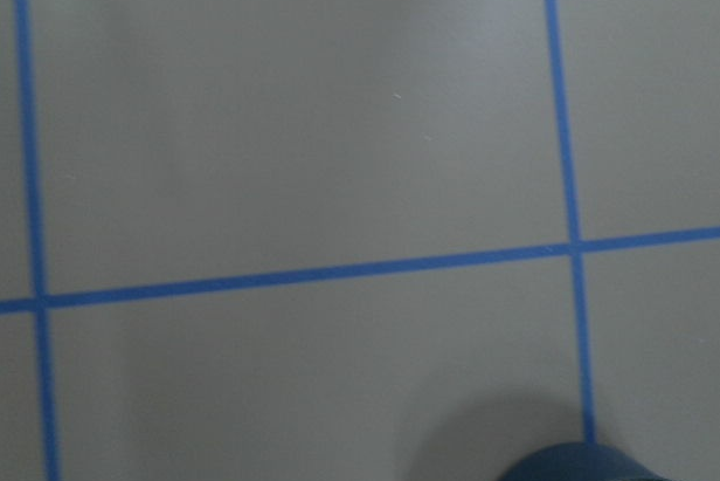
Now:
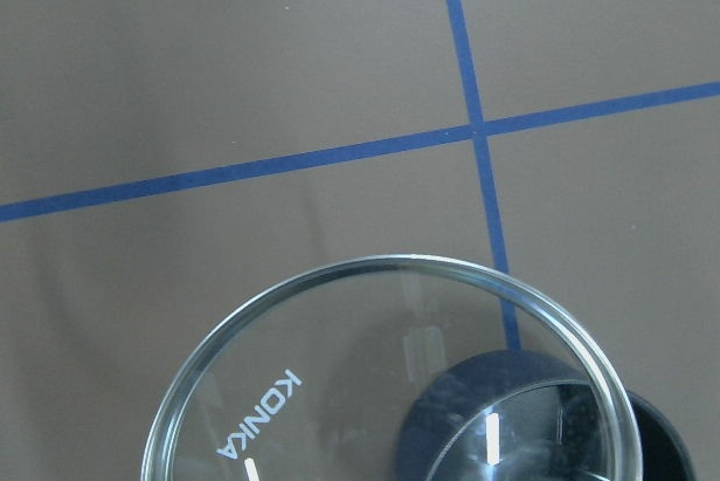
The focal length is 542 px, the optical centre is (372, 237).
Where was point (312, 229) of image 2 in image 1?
[429, 323]
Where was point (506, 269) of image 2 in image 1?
[590, 371]
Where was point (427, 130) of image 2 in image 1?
[532, 246]
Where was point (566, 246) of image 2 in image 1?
[642, 354]
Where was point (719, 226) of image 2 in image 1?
out of view
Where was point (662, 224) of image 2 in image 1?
out of view
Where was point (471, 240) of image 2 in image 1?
[562, 343]
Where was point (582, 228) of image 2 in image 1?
[657, 340]
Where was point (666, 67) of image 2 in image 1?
out of view
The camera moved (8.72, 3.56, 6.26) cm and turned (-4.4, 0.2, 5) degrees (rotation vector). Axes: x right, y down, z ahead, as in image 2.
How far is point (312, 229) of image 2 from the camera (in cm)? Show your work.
Match in image 1: (429, 323)
Lens distortion: small
Corrected for the turn = (429, 323) rotated by (4.4, -0.2, -5) degrees = (432, 276)
Parallax in x = 432 - 312 = 120 px
Pixels from centre = 432 - 372 = 60 px
Depth = (focal length × move right - pixels from centre × move ahead) / parallax = (542 × 8.72 - 60 × 6.26) / 120 = (4726.24 - 375.6) / 120 = 4350.64 / 120 = 36.3 cm
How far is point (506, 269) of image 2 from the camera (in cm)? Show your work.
Match in image 1: (590, 371)
Lens distortion: small
Corrected for the turn = (590, 371) rotated by (4.4, -0.2, -5) degrees = (594, 308)
Parallax in x = 594 - 506 = 88 px
Pixels from centre = 594 - 372 = 222 px
Depth = (focal length × move right - pixels from centre × move ahead) / parallax = (542 × 8.72 - 222 × 6.26) / 88 = (4726.24 - 1389.72) / 88 = 3336.52 / 88 = 37.9 cm
